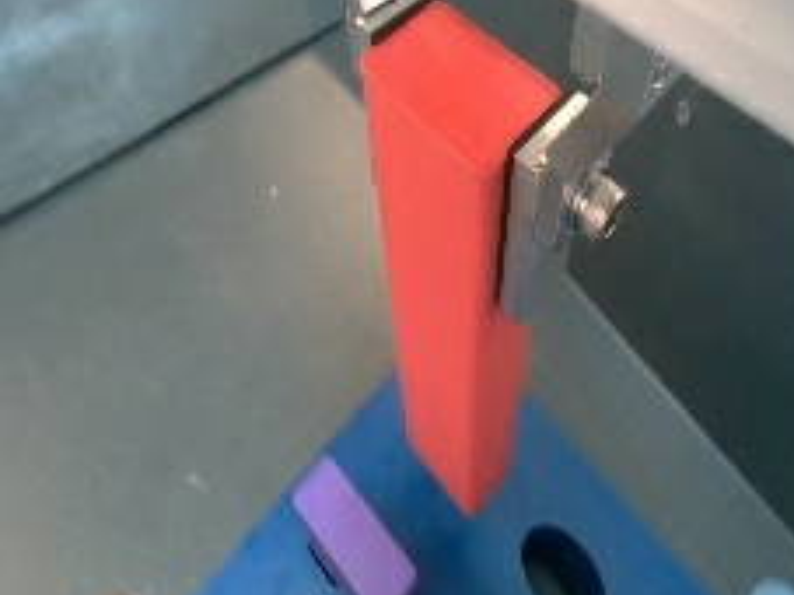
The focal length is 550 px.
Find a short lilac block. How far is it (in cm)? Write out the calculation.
Location: (348, 537)
Edge pixels: (331, 570), (386, 533)
Size in the image = √((386 - 331)² + (570 - 533)²) = 66 px
Actual size ≈ 2.5 cm
Distance from the camera = focal length · actual size / size in the image = 550 · 2.5 / 66 = 20.8 cm
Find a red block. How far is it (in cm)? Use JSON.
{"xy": [445, 103], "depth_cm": 11.6}
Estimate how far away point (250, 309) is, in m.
0.37
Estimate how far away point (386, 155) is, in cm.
13.4
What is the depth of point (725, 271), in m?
0.31
